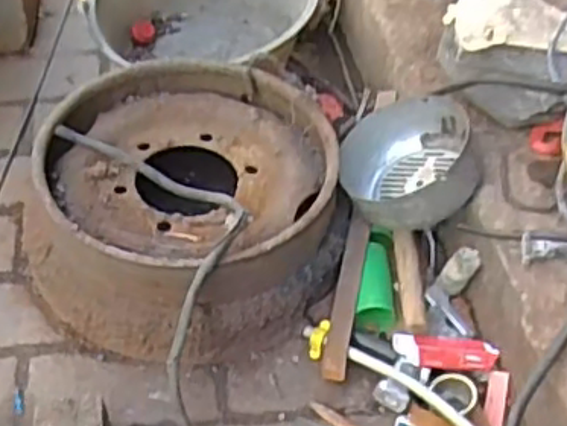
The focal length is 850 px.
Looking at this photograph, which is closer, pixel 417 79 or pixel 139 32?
pixel 417 79

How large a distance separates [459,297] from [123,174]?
47.6 centimetres

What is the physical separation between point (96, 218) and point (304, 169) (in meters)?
0.292

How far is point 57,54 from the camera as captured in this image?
1.579 m

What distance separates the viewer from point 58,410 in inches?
36.72

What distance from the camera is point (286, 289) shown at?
1.072 meters

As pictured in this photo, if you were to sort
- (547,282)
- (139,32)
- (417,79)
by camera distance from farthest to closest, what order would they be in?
(139,32), (417,79), (547,282)

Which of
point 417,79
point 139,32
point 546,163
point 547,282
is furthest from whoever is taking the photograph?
point 139,32

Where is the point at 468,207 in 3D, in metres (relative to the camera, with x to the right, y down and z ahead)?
(0.235, -0.007, 1.111)

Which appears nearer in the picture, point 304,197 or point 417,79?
point 304,197

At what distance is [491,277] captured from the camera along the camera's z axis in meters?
1.080

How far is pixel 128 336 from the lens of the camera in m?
1.045

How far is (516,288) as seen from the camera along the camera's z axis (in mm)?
1021

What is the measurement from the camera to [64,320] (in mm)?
1097

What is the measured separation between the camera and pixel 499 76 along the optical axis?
1147mm

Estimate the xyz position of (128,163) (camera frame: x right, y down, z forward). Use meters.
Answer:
(-0.215, -0.068, 1.169)

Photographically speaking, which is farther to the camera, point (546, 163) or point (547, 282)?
point (546, 163)

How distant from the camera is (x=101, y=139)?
1.210 m

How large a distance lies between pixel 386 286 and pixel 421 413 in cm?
18.1

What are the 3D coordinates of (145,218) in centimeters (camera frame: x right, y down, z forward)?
(-18.1, 0.7, 110.6)

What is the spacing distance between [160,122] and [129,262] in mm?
313

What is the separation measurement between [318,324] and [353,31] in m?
0.635
